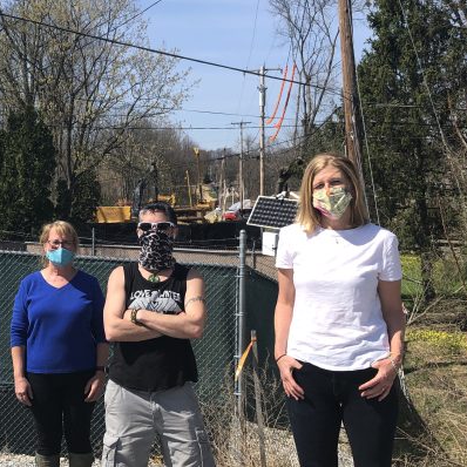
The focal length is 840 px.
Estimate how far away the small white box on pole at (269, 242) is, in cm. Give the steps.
Endpoints: (270, 231), (270, 256)
True size ≈ 29.5 cm
Apparent size = 256 - 231 = 25 px
Depth = focal length × true size / apparent size = 840 × 29.5 / 25 = 991.2 cm
